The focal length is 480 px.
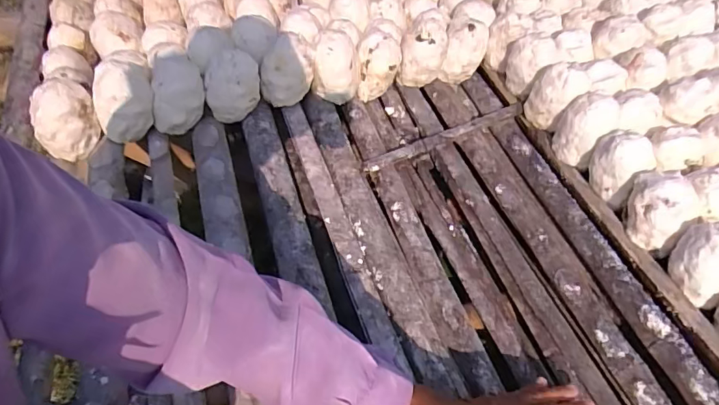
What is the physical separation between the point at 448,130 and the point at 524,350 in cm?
34.9

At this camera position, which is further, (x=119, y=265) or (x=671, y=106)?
(x=671, y=106)

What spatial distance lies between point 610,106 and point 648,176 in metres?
0.121

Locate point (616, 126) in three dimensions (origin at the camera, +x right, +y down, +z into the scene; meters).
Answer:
(0.368, -0.108, 0.692)

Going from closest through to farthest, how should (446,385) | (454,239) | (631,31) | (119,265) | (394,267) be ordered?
(119,265) → (446,385) → (394,267) → (454,239) → (631,31)

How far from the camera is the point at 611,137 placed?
66.0 cm

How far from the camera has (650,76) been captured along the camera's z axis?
73.7cm

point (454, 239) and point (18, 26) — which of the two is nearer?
point (454, 239)

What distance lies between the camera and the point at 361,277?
23.18 inches

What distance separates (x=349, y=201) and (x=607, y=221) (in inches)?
13.87

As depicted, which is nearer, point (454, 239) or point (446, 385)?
point (446, 385)

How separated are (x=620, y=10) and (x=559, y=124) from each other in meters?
0.290

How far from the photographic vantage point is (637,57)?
746 mm

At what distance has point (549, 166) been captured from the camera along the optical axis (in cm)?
73.4

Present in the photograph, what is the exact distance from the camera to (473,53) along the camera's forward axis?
797mm

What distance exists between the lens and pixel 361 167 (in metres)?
0.700

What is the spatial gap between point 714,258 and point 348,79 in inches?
21.04

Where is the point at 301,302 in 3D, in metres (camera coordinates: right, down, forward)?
(-0.047, 0.081, 0.388)

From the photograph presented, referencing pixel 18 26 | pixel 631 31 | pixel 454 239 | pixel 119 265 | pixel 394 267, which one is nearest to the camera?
pixel 119 265

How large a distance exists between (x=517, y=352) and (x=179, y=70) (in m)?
0.590

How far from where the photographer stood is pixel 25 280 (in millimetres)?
227

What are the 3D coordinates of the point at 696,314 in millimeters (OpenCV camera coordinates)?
(389, 129, 557)

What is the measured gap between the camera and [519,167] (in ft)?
2.442
